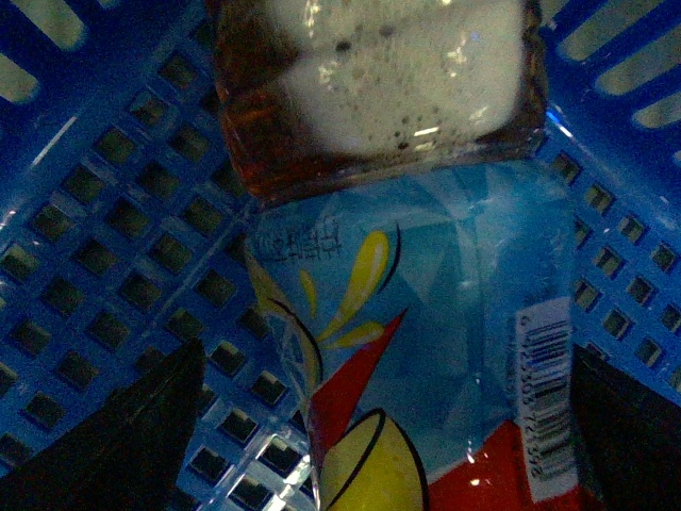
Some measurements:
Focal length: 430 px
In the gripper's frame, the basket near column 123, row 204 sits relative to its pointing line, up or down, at 2 cm up.
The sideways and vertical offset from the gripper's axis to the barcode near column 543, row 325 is 3 cm to the right and 2 cm up.
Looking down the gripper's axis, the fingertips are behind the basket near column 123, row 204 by 4 cm.
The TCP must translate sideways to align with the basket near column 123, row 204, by 7 cm to the left.
